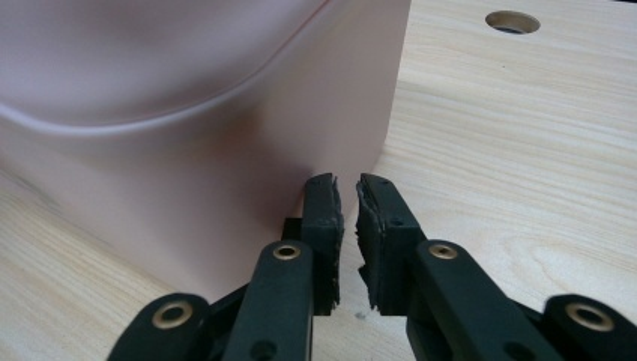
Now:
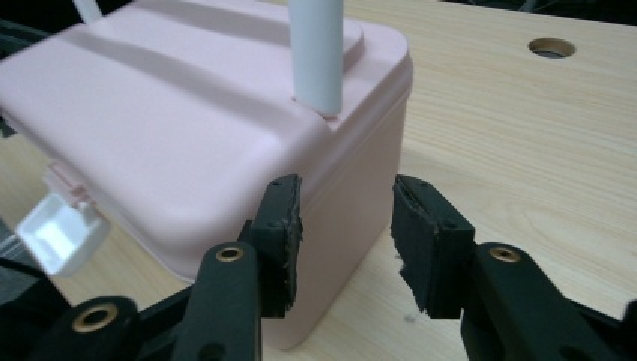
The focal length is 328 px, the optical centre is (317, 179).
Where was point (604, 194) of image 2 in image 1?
[630, 214]
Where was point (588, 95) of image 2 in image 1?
[568, 77]
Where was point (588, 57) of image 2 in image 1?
[555, 33]
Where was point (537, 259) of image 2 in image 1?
hidden
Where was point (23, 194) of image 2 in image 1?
out of view
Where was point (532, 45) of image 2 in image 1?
[489, 21]
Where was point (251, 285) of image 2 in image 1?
on the gripper
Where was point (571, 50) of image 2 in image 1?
[534, 25]
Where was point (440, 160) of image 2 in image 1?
[399, 176]
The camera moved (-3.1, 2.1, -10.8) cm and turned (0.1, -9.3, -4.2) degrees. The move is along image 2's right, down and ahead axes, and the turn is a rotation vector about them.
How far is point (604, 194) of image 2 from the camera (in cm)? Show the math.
Match in image 1: (630, 214)
Lens distortion: small
Corrected for the turn = (630, 214) rotated by (-0.1, 9.3, 4.2) degrees = (747, 251)
Parallax in x = 747 - 604 = 143 px
Pixels from centre = 747 - 317 = 430 px
Depth = (focal length × move right - pixels from centre × move ahead) / parallax = (328 × (-3.1) - 430 × (-10.8)) / 143 = (-1016.8 - (-4644)) / 143 = 3627.2 / 143 = 25.4 cm
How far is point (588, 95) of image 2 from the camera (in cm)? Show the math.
Match in image 1: (568, 77)
Lens distortion: small
Corrected for the turn = (568, 77) rotated by (-0.1, 9.3, 4.2) degrees = (674, 85)
Parallax in x = 674 - 588 = 86 px
Pixels from centre = 674 - 317 = 357 px
Depth = (focal length × move right - pixels from centre × move ahead) / parallax = (328 × (-3.1) - 357 × (-10.8)) / 86 = (-1016.8 - (-3855.6)) / 86 = 2838.8 / 86 = 33.0 cm
